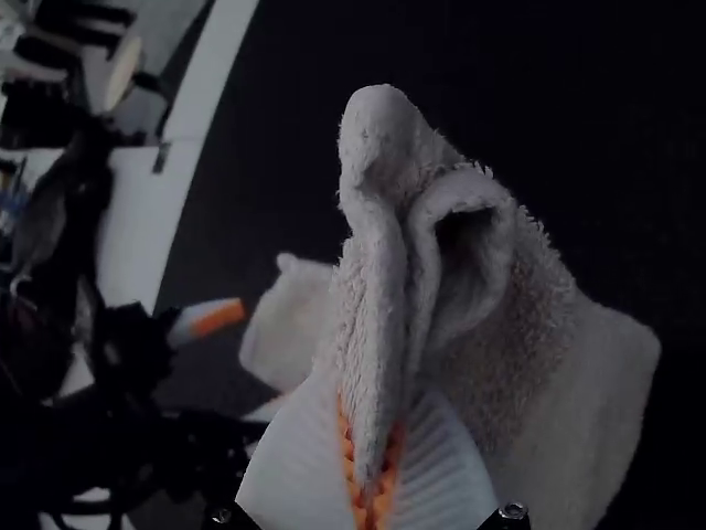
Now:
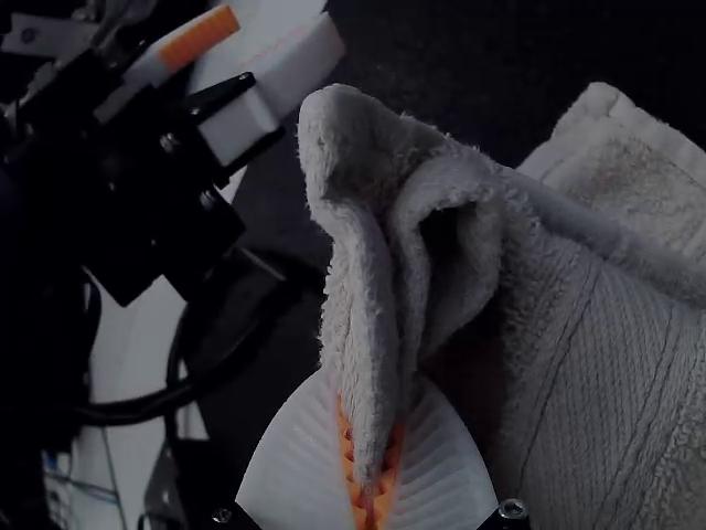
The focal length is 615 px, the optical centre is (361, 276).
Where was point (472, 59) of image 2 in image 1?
[254, 256]
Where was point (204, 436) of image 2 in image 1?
out of view
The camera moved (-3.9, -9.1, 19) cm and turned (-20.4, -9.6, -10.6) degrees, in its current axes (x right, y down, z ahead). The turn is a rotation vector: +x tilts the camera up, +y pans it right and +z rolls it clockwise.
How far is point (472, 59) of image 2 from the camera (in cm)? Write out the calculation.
Same point in image 1: (254, 256)
Lens distortion: too large to triangulate
Estimated depth ~ 27.0 cm
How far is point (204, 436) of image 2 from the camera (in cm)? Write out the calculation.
Same point in image 1: out of view, so can't triangulate
Estimated depth ~ 45.3 cm
